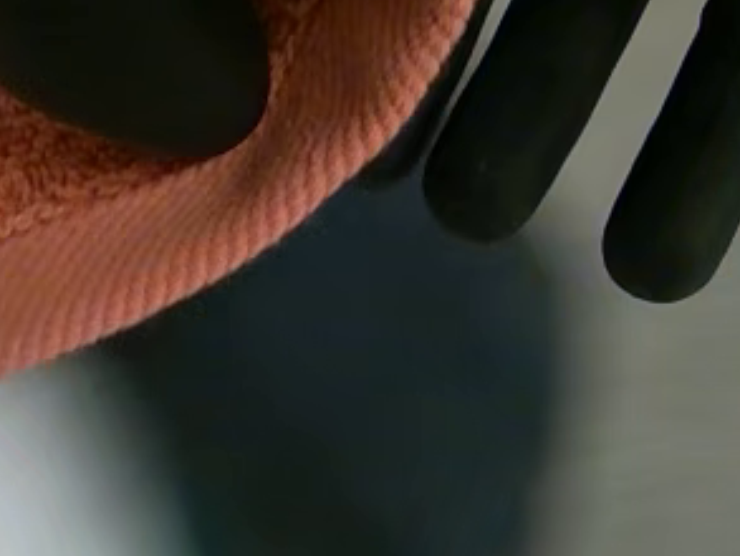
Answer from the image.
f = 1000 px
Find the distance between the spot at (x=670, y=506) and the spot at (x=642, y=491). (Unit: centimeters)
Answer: 2.4 centimetres
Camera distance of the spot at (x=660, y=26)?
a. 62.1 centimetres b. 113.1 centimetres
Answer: a. 62.1 centimetres
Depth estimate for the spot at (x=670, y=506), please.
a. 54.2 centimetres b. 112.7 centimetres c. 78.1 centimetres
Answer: c. 78.1 centimetres
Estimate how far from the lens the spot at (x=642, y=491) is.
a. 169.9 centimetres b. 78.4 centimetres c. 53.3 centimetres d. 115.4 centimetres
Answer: b. 78.4 centimetres
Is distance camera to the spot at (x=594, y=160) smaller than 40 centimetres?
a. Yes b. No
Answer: b. No
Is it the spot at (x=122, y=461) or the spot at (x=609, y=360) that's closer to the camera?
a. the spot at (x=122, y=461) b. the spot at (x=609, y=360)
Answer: a. the spot at (x=122, y=461)
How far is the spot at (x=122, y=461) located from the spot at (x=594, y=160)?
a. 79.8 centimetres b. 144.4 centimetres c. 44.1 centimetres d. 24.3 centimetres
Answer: c. 44.1 centimetres
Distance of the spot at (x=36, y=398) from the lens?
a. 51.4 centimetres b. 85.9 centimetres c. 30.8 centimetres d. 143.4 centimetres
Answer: c. 30.8 centimetres
